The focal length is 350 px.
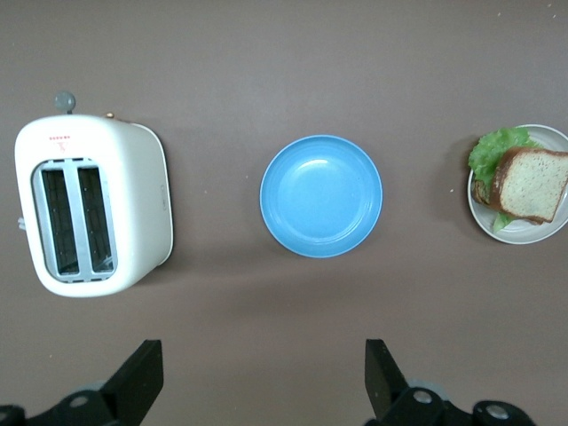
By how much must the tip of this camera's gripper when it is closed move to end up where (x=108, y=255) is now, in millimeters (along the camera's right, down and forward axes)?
(-218, -13, 274)

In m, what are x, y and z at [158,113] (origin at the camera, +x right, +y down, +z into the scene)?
(-0.206, -0.166, 0.549)

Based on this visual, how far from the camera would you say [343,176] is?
0.569 metres

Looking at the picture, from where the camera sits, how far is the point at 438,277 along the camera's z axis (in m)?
0.610

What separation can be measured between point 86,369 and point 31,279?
0.187m

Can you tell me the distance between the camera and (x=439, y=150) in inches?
22.73

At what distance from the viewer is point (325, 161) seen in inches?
22.21

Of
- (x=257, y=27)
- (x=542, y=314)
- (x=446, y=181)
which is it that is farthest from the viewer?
(x=542, y=314)

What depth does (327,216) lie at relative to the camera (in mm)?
579

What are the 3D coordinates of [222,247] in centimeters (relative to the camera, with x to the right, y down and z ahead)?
(-11.0, 5.2, 58.6)

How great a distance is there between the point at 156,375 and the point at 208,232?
0.446m

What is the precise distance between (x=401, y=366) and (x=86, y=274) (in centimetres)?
54.6

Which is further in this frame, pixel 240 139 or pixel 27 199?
pixel 240 139

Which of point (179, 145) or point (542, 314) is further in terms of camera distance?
point (542, 314)

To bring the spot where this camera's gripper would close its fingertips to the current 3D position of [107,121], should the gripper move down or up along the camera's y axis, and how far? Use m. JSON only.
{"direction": "up", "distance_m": 0.179}

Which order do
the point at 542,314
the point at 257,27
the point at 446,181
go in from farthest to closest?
1. the point at 542,314
2. the point at 446,181
3. the point at 257,27

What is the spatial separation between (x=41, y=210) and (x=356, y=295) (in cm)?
48.5

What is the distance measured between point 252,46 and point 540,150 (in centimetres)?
46.6

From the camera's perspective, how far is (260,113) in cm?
55.6

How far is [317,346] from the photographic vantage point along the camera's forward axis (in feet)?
2.034

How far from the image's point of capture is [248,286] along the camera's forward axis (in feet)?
1.964

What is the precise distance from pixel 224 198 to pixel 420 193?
333 millimetres

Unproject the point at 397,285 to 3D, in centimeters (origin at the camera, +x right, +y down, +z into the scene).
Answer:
(19.6, 12.2, 60.9)

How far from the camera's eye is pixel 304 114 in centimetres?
55.9

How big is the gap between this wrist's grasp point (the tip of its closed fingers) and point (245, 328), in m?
0.470

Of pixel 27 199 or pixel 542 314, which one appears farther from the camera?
pixel 542 314

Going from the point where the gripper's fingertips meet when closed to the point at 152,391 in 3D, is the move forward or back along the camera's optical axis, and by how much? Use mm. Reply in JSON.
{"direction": "back", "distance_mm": 25}
